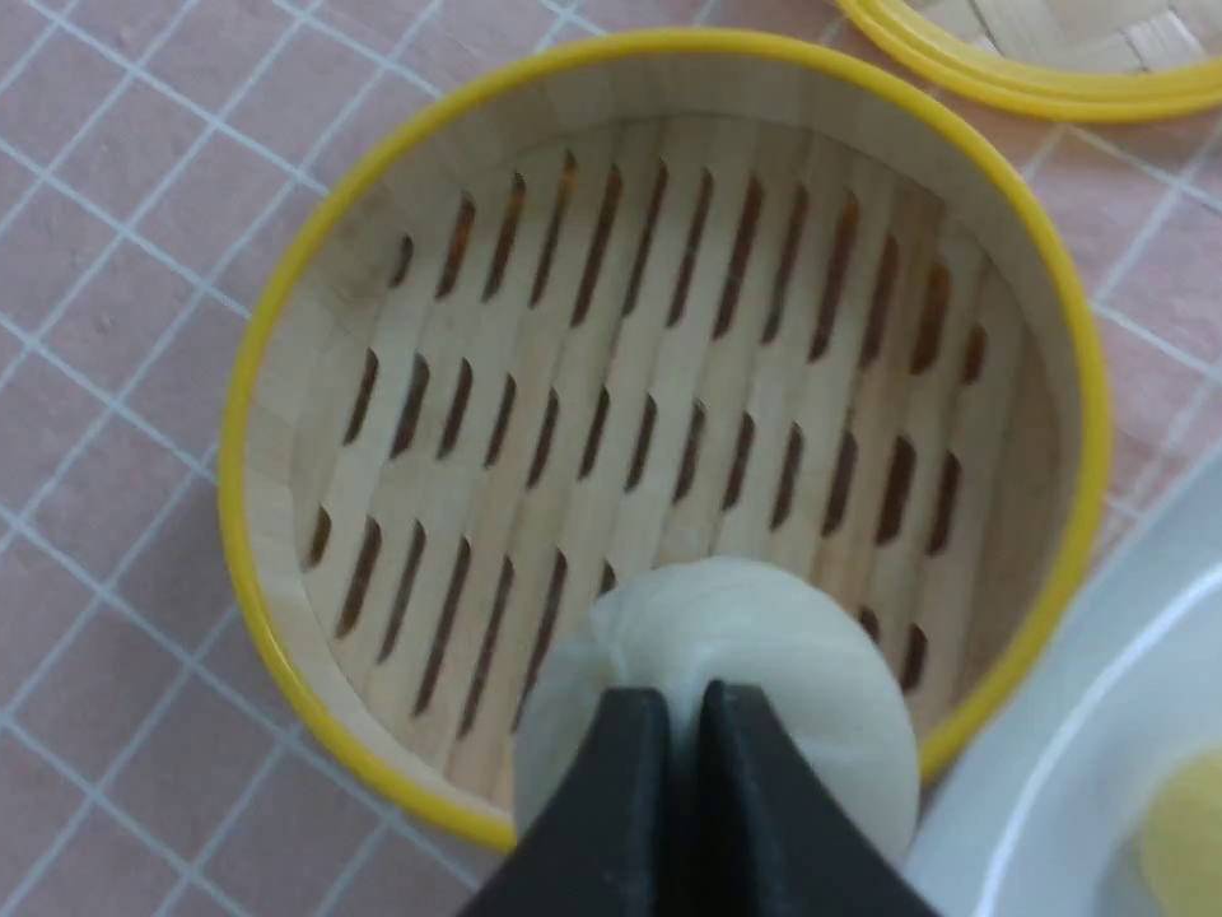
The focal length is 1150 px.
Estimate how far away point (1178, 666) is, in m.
0.309
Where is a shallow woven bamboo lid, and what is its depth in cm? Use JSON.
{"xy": [1057, 59], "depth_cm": 35.2}
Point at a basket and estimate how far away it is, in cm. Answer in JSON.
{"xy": [672, 322], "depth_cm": 32.9}
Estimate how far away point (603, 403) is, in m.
0.328
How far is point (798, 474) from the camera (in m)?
0.311
